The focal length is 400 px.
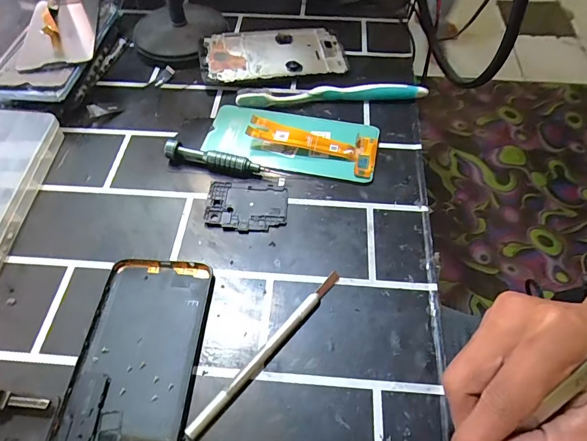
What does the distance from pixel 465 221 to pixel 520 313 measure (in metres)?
1.167

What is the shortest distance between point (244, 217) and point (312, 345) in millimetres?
115

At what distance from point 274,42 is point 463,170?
115.5 centimetres

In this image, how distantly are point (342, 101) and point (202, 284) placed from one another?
230mm

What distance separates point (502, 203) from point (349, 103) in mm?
1132

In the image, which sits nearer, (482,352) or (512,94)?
(482,352)

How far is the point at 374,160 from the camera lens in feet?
1.172

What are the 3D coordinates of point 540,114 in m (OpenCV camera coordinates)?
(0.964, -0.415, 1.576)

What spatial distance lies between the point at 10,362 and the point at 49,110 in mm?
228

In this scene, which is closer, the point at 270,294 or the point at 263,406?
the point at 263,406

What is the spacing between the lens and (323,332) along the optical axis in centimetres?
27.4

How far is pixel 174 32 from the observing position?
1.415ft

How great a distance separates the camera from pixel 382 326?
0.277 m

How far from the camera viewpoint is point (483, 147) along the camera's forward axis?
1474 millimetres

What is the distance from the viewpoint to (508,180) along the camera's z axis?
140.0 cm

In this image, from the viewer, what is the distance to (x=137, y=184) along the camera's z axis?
0.351 metres

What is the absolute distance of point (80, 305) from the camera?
289 millimetres

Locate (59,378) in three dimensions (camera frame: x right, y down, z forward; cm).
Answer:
(-15.0, 10.1, 25.8)

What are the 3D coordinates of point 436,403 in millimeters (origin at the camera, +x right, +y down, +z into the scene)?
(88, 113, 250)

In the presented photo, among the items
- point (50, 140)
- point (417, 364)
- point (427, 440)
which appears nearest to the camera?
point (427, 440)

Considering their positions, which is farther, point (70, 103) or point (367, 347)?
point (70, 103)

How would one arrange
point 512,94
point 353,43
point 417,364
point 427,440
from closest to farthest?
point 427,440 < point 417,364 < point 353,43 < point 512,94

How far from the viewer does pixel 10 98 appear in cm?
36.5
